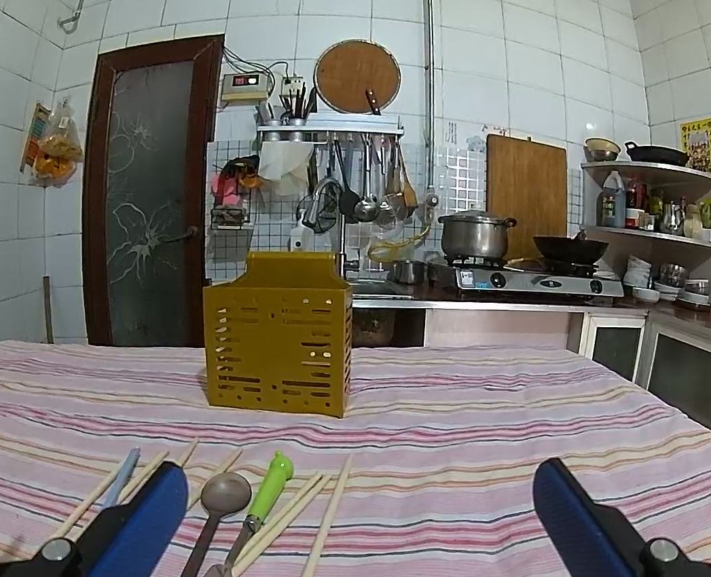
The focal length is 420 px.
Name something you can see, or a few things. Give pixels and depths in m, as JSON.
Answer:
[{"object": "gold slotted utensil holder", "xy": [279, 349], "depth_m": 0.420}, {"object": "brown spoon", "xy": [211, 532], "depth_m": 0.219}, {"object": "green handle", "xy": [271, 489], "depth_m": 0.263}, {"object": "table", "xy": [493, 437], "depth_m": 0.356}]

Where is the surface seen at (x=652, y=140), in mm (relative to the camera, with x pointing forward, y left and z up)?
(1853, -1683, 909)

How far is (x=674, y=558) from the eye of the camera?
49mm

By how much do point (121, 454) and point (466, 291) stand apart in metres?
1.185

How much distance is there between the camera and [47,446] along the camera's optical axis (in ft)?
0.960

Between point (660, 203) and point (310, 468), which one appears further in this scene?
point (660, 203)

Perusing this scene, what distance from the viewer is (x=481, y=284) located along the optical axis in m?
1.318

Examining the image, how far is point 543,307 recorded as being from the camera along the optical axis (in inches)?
49.81

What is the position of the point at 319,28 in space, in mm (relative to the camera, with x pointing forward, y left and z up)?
(1653, 163, 1200)

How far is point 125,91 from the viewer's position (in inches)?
63.65

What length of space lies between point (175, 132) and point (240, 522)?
71.84 inches

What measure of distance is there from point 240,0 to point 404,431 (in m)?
2.043

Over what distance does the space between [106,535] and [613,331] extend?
63.63 inches

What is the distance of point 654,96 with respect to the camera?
1772 millimetres

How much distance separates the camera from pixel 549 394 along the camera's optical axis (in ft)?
1.510

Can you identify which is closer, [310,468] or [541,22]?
[310,468]

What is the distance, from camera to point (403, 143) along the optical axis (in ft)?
5.723

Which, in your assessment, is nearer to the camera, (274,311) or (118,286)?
(274,311)
